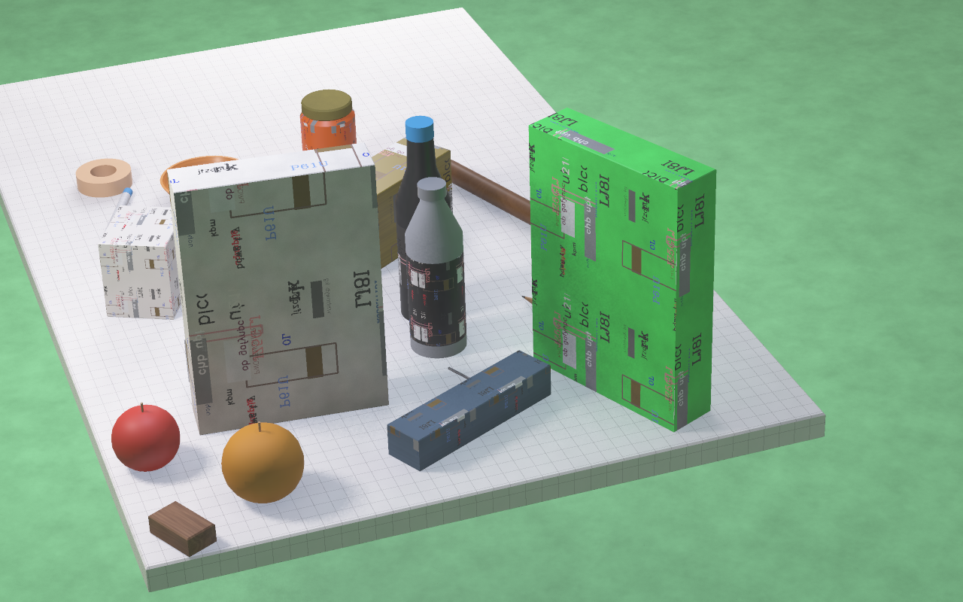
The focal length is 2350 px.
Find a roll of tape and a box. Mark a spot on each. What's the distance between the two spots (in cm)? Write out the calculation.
Roll of tape: pixel (104, 177), depth ≈ 285.9 cm
Box: pixel (623, 266), depth ≈ 233.9 cm
Offset across the image ≈ 61.0 cm
Depth offset = 285.9 - 233.9 = 52.0 cm
Total distance = √(offset across the image² + depth offset²) = √(61.0² + 52.0²) = 80.2 cm
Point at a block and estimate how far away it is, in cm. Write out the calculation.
Position in the image: (182, 528)
Opposite edges: (155, 512), (209, 545)
Size in the image = √((209 - 155)² + (545 - 512)²) = 63 px
True size ≈ 6.3 cm
Distance from the camera = focal length · true size / size in the image = 2350 · 6.3 / 63 = 235.0 cm
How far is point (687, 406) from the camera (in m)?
2.378
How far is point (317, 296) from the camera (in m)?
2.352
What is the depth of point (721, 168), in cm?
420.9
